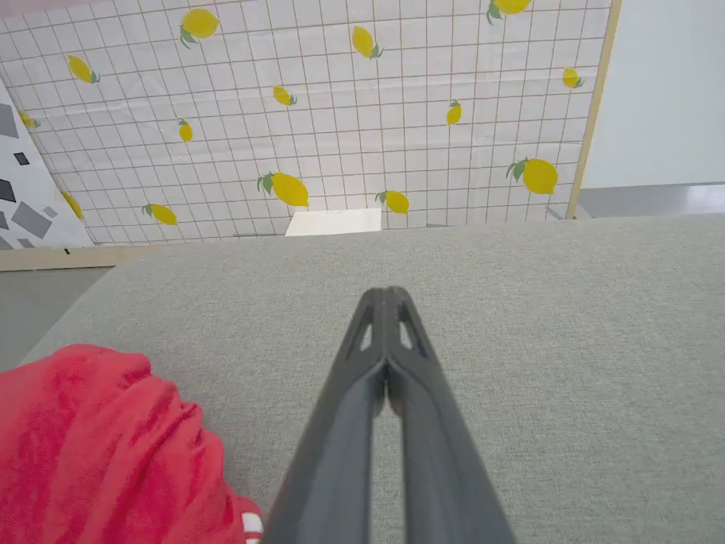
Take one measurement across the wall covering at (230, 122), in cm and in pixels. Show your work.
Physical size ≈ 125.0 cm
Opposite edges: (27, 122), (585, 122)
Size in the image = 585 - 27 = 558 px
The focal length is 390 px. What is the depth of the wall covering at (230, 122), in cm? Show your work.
Depth = focal length × physical size / size in the image = 390 × 125.0 / 558 = 87.4 cm
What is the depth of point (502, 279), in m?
0.352
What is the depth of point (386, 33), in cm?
75.5
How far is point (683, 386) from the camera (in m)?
0.244
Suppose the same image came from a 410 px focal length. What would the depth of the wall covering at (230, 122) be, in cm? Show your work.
Depth = focal length × physical size / size in the image = 410 × 125.0 / 558 = 91.8 cm
